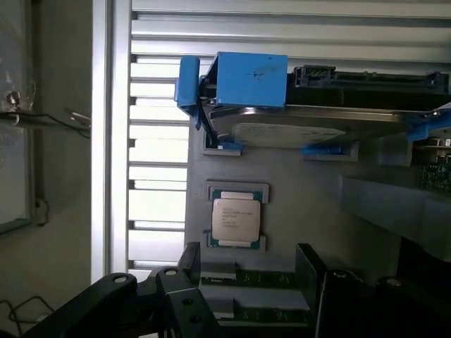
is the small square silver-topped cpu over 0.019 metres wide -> yes
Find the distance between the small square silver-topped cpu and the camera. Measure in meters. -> About 0.247 metres.
